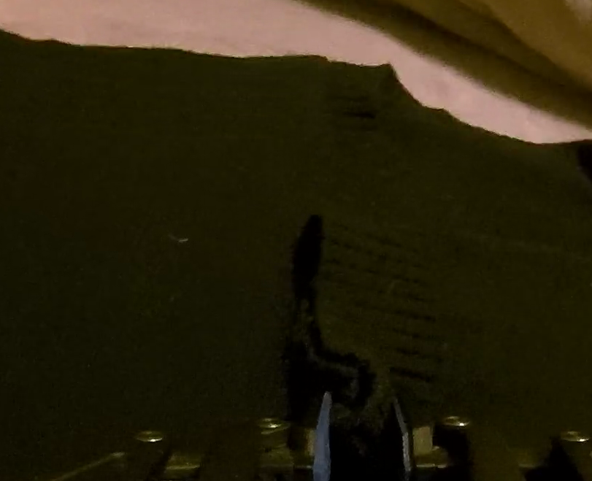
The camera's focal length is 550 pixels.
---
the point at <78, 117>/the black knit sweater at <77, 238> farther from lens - the point at <78, 117>
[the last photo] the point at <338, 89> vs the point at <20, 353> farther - the point at <338, 89>
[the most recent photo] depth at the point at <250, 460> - 8.8cm
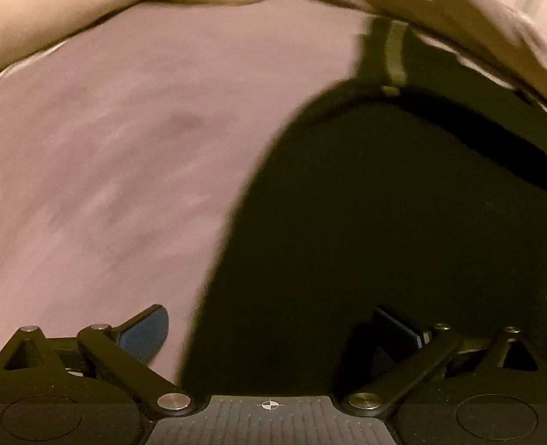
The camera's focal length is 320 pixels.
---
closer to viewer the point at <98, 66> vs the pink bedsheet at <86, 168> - the pink bedsheet at <86, 168>
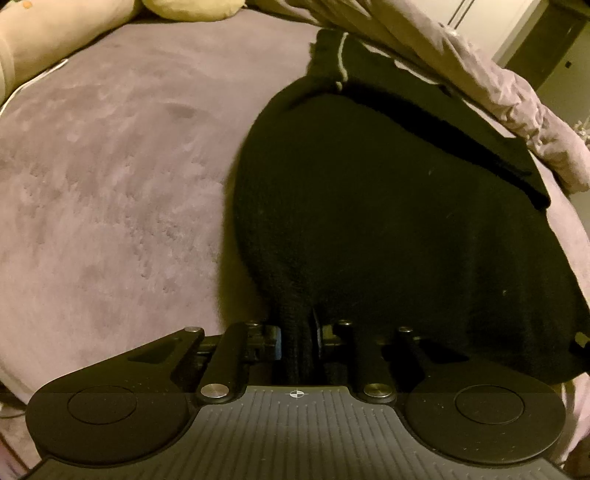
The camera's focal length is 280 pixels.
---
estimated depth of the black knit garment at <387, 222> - 21.4cm
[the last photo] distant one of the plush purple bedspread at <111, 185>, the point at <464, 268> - the point at <464, 268>
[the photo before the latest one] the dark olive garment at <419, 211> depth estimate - 20.6cm
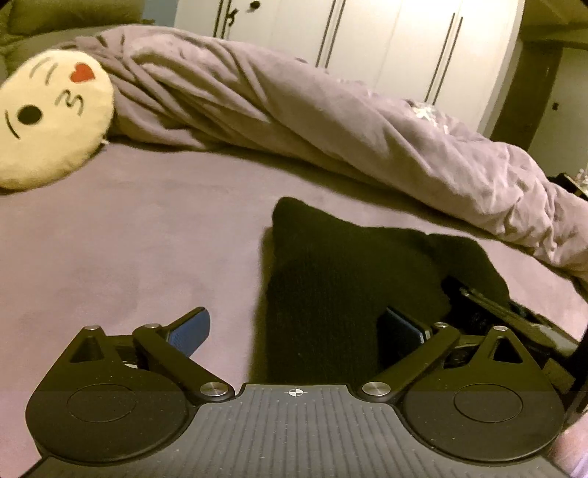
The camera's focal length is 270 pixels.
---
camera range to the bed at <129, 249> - 24.5cm
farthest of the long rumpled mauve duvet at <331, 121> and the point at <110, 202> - the long rumpled mauve duvet at <331, 121>
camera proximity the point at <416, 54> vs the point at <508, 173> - the point at <508, 173>
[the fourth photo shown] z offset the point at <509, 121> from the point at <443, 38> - 129.2cm
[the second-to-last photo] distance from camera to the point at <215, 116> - 24.2cm
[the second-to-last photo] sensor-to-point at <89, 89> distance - 21.3cm
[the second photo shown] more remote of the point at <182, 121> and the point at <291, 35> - the point at <291, 35>
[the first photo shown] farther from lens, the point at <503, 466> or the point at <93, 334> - the point at <93, 334>
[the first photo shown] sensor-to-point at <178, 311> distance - 16.2cm
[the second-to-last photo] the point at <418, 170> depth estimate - 26.9cm
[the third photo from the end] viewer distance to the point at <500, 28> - 42.7cm
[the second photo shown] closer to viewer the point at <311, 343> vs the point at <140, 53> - the point at <311, 343>
